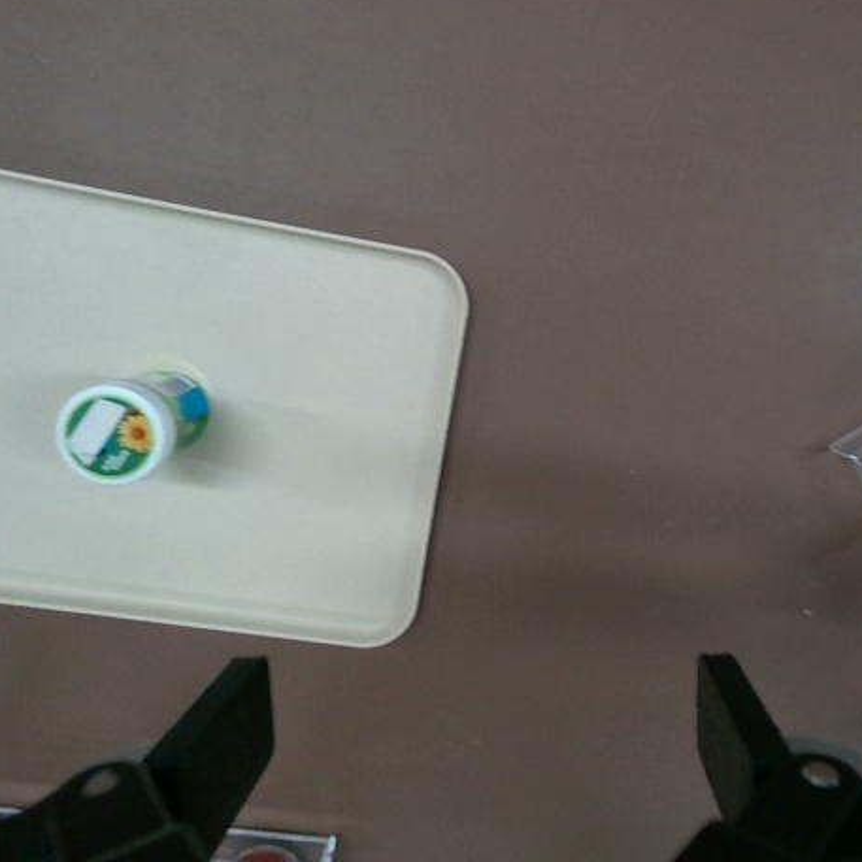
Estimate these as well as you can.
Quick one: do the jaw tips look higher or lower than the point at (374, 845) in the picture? higher
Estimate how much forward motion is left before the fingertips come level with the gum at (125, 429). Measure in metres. 0.228 metres
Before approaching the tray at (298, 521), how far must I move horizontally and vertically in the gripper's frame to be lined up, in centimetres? left 14.8 centimetres, down 6.2 centimetres
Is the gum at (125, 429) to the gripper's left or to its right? left
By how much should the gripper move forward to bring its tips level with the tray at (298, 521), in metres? 0.322 metres
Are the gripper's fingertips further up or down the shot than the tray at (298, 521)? down
